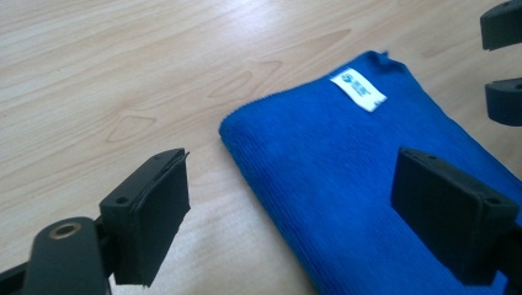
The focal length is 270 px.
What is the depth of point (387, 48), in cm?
21.7
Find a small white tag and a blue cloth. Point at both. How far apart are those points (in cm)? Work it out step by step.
Small white tag: at (357, 87), depth ≈ 18.6 cm
Blue cloth: at (312, 146), depth ≈ 16.6 cm
Gap in the image plane ≈ 5.4 cm
Depth gap = 18.6 - 16.6 = 2.0 cm
Total distance = sqrt(gap in the image plane^2 + depth gap^2) = sqrt(5.4^2 + 2.0^2) = 5.8 cm
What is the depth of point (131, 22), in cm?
20.5
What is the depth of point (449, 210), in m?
0.070
